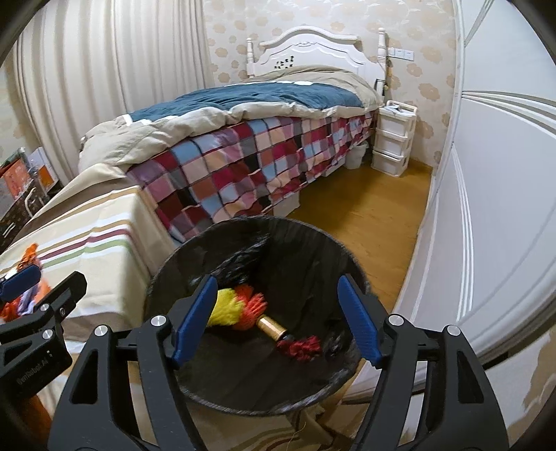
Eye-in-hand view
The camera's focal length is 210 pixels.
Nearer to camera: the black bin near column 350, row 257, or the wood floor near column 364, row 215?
the black bin

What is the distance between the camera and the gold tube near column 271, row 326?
12 inches

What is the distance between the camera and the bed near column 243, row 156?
25 inches

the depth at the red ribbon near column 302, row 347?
11 inches

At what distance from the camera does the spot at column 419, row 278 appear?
21 inches

